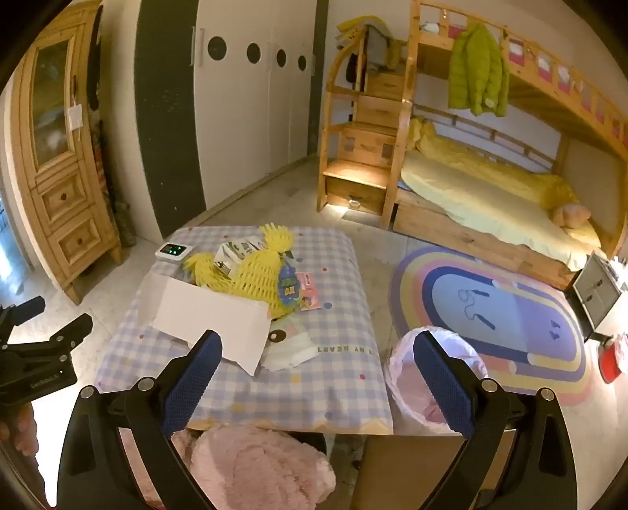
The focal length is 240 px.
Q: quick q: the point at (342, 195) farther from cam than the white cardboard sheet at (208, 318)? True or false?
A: True.
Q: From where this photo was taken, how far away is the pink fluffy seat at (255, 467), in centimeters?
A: Roughly 17.8 cm from the viewpoint.
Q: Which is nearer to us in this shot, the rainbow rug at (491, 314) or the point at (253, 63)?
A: Going with the rainbow rug at (491, 314).
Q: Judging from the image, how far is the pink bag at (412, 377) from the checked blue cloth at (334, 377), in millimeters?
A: Close to 378 mm.
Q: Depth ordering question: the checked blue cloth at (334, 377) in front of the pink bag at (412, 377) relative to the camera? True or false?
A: True.
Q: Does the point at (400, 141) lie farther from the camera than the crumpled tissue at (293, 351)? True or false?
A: True.
